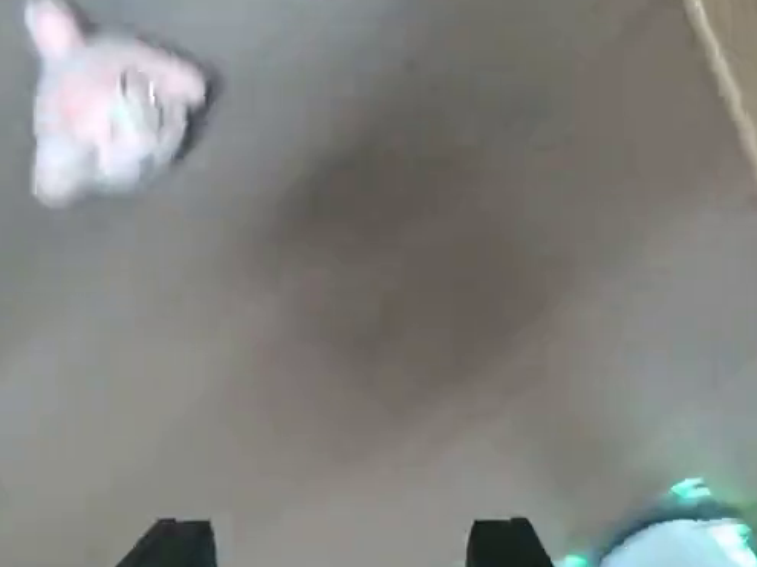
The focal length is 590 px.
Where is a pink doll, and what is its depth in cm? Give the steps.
Pixel: (115, 104)
Opposite edges: (36, 101), (206, 94)
Apparent span = sqrt((206 - 36)^2 + (101 - 94)^2) = 170 px
Actual span: about 8.5 cm
Depth = focal length * actual span / apparent span = 590 * 8.5 / 170 = 29.5 cm
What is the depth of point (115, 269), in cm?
39.9
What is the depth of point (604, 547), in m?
0.63
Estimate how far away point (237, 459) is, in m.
0.49
